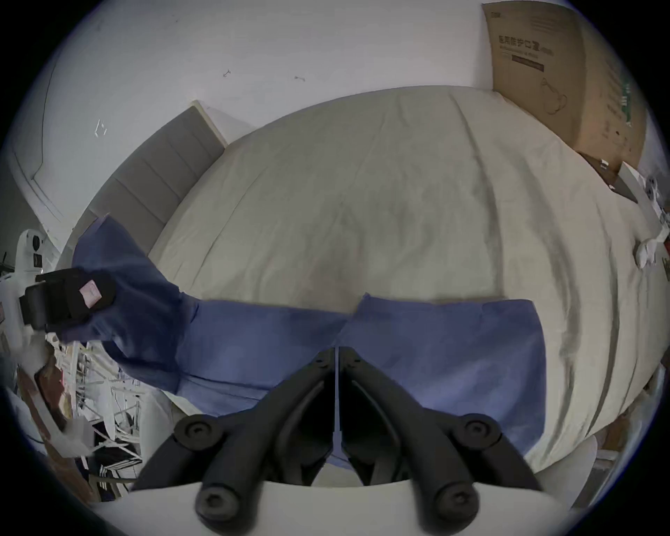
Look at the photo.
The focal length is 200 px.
<question>Which of these is closer to the viewer: pixel (219, 222) or the shirt at (434, 348)? Answer in a sentence.</question>
<answer>In the depth comparison of pixel (219, 222) and the shirt at (434, 348), the closer one is the shirt at (434, 348).</answer>
<question>Does pixel (497, 280) appear deeper in the image than pixel (353, 191)?</question>
<answer>Nope</answer>
<question>Can you tell how far pixel (272, 265) is from the camera? Answer in a sentence.</question>
<answer>The picture puts pixel (272, 265) at a depth of 27.3 cm.</answer>
<question>Pixel (385, 389) — depth? Answer in a sentence.</question>
<answer>Pixel (385, 389) lies at roughly 6.6 cm from the camera.</answer>
<question>Pixel (416, 266) nearer to the lens than pixel (291, 115)?</question>
<answer>Yep</answer>
